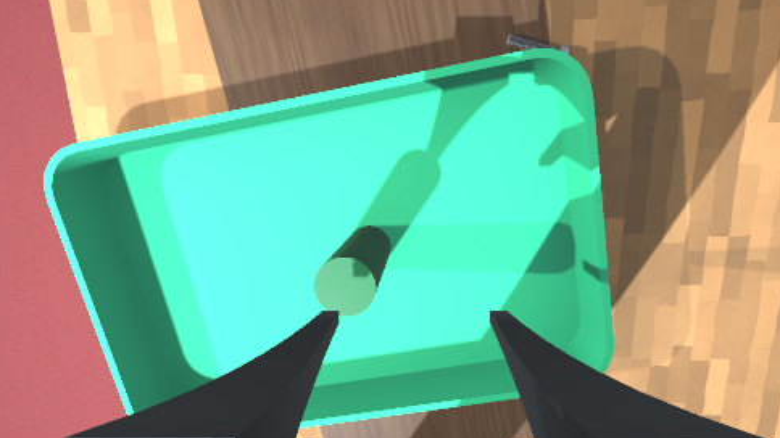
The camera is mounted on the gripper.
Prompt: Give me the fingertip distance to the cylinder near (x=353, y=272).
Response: about 3.7 centimetres

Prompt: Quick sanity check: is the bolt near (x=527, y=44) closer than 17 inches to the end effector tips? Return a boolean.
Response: true

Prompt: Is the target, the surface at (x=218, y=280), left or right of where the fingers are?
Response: left

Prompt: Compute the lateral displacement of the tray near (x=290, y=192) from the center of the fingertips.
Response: 8.2 centimetres left

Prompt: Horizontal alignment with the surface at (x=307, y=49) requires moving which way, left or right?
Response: left

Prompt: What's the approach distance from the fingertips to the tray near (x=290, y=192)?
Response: about 10.4 centimetres

